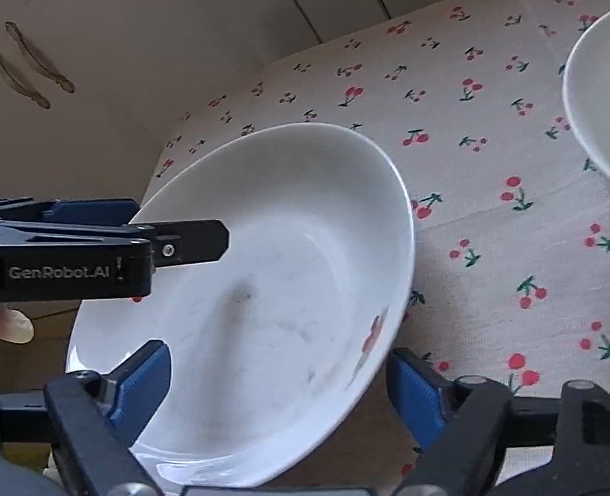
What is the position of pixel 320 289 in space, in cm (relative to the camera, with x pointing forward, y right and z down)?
(21.5, 0.7, 1.8)

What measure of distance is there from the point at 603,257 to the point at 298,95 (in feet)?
0.729

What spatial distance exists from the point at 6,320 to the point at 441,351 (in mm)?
179

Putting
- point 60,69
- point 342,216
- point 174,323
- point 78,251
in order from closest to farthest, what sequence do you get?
point 78,251 < point 342,216 < point 174,323 < point 60,69

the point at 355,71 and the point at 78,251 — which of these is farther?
the point at 355,71

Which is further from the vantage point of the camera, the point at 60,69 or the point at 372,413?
the point at 60,69

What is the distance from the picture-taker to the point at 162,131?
2.245 ft

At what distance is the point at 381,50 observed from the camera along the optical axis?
301 millimetres

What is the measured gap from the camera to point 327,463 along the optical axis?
166mm

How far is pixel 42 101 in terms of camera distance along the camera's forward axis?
64.4 cm

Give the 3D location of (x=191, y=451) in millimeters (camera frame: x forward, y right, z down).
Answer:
(186, -45, 83)

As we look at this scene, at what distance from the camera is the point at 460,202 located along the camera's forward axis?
20.3 centimetres

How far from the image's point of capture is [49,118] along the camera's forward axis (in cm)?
67.1

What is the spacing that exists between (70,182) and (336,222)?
2.316ft

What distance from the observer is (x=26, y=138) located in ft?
2.312

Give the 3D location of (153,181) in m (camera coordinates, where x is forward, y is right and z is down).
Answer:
(0.357, -0.113, -0.049)

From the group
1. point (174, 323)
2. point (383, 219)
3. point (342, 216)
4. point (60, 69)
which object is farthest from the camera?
point (60, 69)

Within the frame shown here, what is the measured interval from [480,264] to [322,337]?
6.9 cm

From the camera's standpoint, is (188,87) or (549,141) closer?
(549,141)

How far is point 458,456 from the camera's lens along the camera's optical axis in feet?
0.223

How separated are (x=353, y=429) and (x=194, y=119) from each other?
0.946ft

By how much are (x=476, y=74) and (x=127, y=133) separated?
57.4 centimetres

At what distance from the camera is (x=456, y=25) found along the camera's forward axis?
276mm
